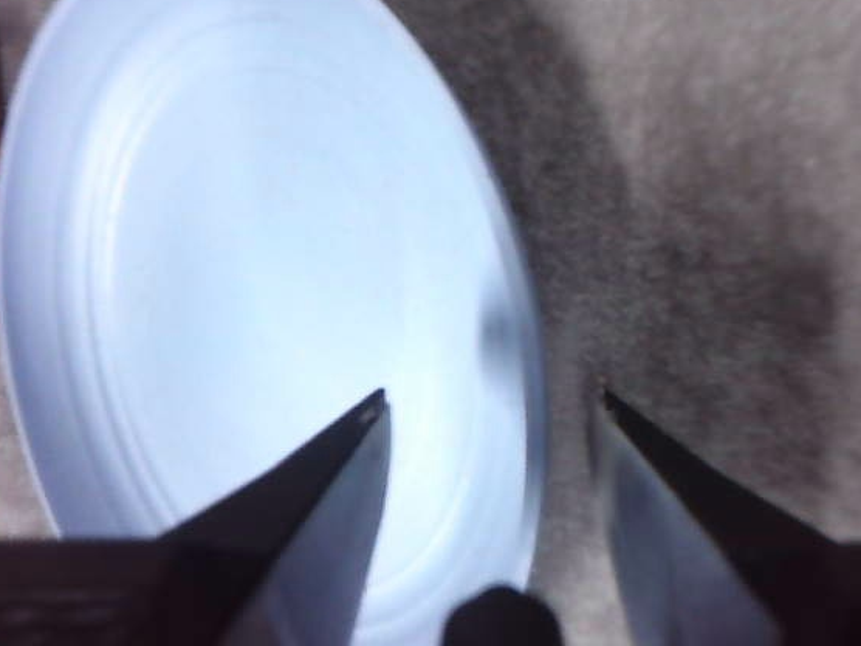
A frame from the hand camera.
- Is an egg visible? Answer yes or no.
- No
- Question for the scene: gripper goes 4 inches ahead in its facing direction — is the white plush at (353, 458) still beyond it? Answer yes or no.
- No white plush in view, so I can't say.
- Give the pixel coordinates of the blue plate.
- (216, 292)
